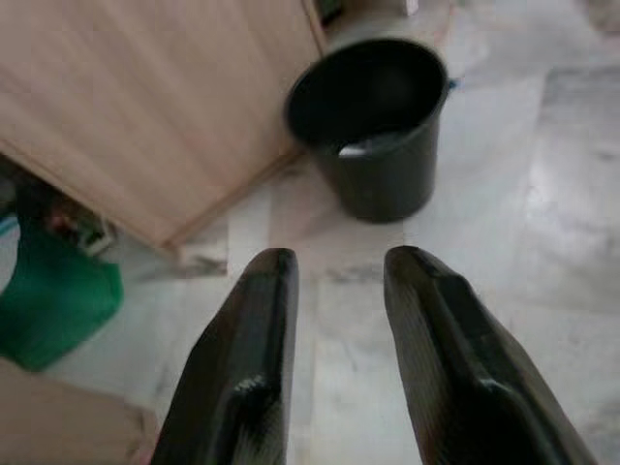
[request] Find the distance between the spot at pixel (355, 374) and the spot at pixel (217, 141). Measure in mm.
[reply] 549 mm
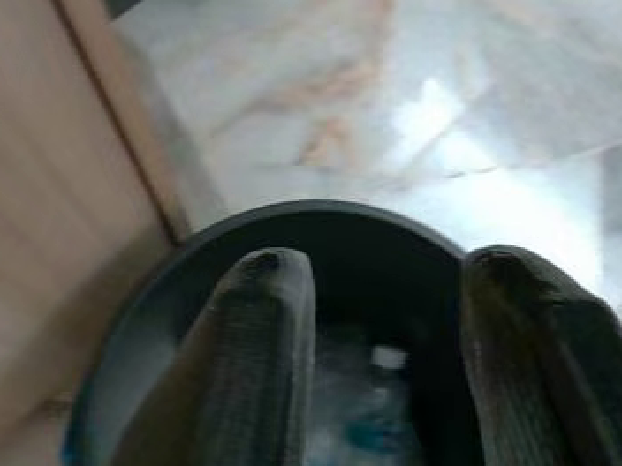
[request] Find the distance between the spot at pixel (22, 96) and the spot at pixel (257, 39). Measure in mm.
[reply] 589 mm
